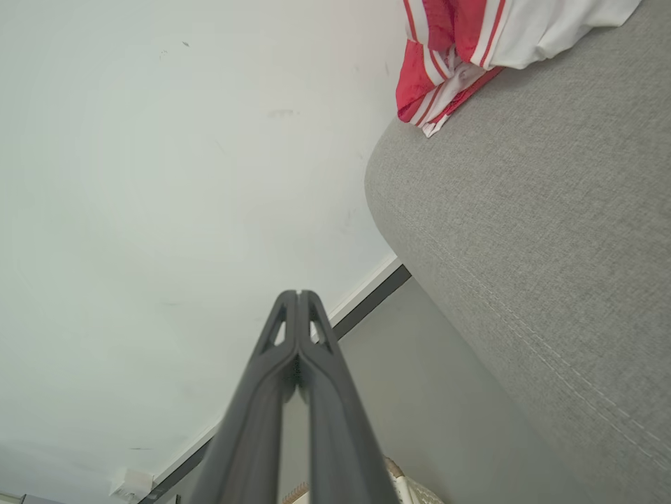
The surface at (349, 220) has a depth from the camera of 27 inches.
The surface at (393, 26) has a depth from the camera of 22 inches.
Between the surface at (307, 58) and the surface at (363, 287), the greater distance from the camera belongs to the surface at (363, 287).
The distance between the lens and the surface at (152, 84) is 20 inches.
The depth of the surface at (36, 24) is 17 inches.
